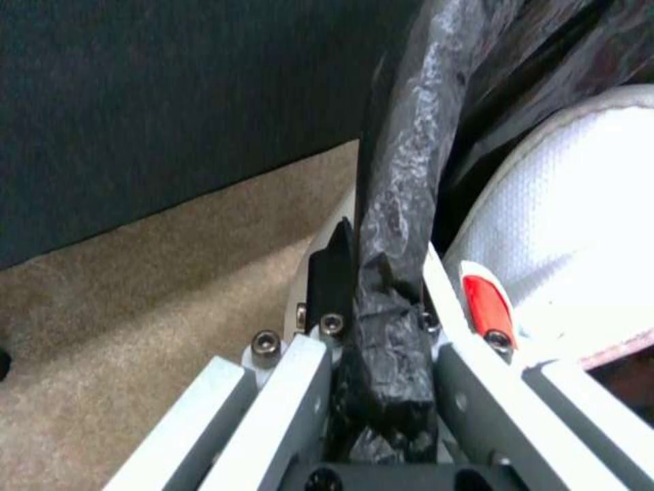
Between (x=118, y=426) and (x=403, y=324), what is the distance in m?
0.369

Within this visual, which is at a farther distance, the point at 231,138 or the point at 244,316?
the point at 244,316

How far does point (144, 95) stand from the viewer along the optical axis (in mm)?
161

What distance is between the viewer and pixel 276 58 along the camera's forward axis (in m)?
0.187

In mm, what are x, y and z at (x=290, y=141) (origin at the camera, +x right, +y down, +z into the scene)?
(-26, -56, 243)

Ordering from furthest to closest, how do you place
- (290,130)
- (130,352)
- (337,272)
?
(130,352), (290,130), (337,272)

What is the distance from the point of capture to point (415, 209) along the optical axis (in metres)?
0.089

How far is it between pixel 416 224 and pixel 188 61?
131 millimetres

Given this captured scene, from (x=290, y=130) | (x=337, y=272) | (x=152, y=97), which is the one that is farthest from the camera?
(x=290, y=130)

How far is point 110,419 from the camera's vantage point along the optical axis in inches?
13.38

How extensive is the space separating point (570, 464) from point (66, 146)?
205 millimetres

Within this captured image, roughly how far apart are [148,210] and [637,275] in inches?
10.94

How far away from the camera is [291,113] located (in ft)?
0.734

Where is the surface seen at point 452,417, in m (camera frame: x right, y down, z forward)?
(0.032, 0.033, 0.086)

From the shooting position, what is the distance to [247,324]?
0.414 metres

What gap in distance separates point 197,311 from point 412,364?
1.210 ft

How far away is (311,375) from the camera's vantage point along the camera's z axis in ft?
0.256

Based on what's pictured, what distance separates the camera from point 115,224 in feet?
0.700

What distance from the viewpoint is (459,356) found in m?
0.081

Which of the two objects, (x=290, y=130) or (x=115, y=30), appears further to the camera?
(x=290, y=130)

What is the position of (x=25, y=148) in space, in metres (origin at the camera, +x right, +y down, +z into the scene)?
(-0.135, -0.032, 0.149)

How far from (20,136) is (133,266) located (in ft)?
0.883
